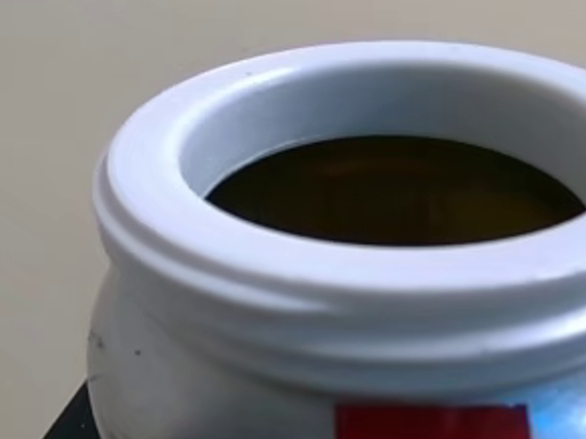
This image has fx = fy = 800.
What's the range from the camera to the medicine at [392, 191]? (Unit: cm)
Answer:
around 9.7 cm
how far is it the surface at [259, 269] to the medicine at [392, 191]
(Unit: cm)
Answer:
around 4.0 cm
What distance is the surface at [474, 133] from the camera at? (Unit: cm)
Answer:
around 9.3 cm
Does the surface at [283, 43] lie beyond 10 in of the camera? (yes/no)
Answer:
yes
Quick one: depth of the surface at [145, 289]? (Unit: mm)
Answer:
around 68 mm
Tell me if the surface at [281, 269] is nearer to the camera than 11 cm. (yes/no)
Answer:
yes
